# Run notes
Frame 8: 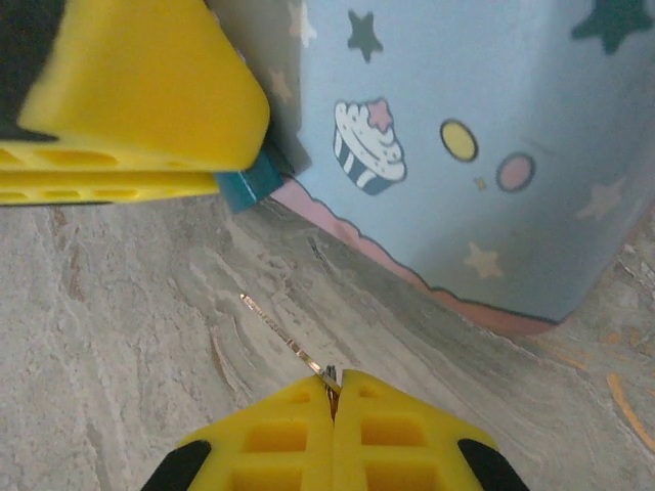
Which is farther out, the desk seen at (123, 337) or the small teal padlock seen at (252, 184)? the desk
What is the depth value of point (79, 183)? 8.2 centimeters
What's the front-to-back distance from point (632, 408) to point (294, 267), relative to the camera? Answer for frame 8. 5.2 centimeters
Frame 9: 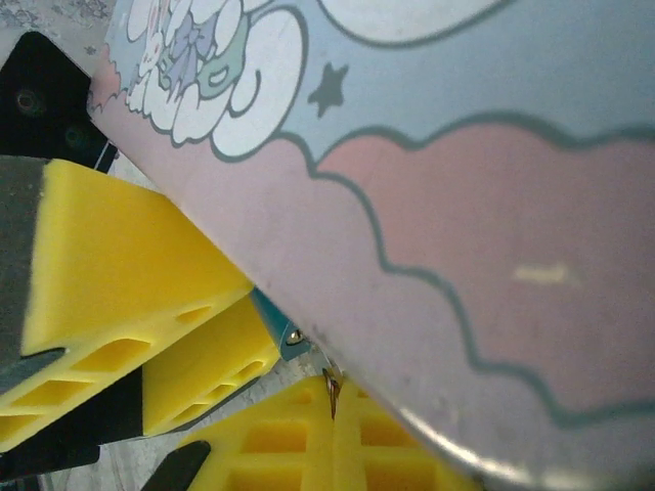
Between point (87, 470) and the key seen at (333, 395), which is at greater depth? point (87, 470)
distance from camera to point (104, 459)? 24.7 centimeters
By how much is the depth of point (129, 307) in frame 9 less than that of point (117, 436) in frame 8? 8.5 centimeters
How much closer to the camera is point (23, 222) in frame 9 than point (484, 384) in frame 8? 6.1 centimeters
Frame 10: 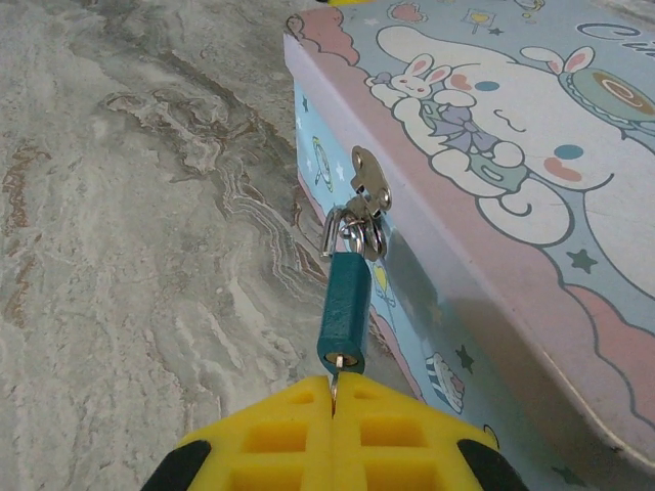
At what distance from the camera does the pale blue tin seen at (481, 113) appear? 11.5 centimeters
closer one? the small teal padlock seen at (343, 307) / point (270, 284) the small teal padlock seen at (343, 307)
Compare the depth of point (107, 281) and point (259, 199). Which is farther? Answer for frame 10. point (259, 199)
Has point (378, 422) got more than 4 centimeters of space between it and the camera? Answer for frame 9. yes
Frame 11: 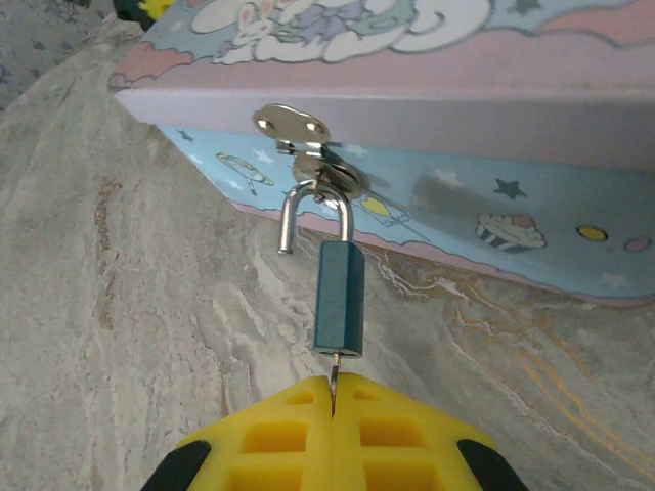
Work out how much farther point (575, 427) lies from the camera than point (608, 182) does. 2.8 centimeters
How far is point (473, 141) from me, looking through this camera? 7.4 centimeters
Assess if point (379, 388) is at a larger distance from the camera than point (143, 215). no
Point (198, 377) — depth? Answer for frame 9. 11.6 centimeters
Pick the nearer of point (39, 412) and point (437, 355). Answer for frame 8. point (437, 355)
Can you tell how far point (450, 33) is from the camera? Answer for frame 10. 14.6 centimeters
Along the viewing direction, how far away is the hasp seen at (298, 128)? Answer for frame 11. 9.6 centimeters
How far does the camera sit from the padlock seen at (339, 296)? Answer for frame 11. 9.1 centimeters
